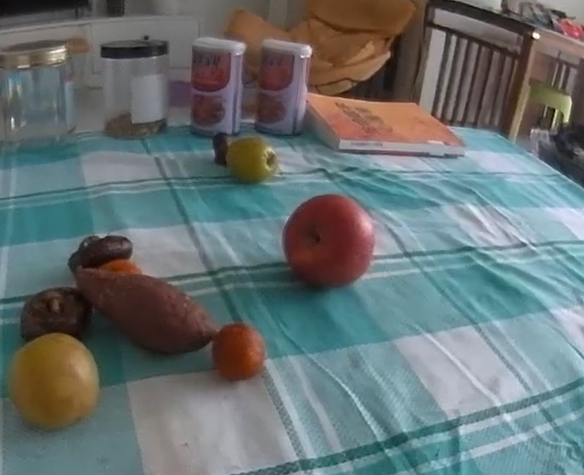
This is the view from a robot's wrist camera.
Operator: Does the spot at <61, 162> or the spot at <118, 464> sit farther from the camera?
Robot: the spot at <61, 162>
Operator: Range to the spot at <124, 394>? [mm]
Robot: 270 mm
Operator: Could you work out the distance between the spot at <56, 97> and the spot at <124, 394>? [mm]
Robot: 417 mm
